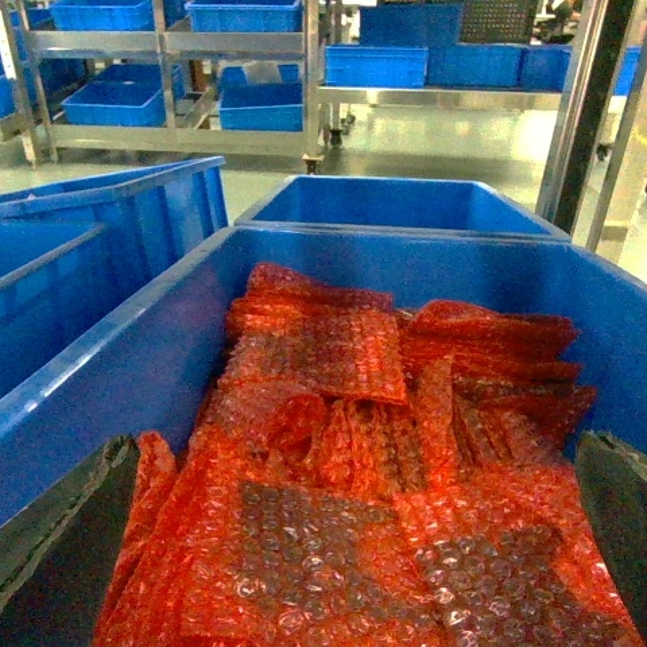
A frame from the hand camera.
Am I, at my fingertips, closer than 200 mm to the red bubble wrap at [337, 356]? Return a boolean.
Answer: False
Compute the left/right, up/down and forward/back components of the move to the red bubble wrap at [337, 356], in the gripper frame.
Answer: Right: 15 mm, down: 165 mm and forward: 294 mm
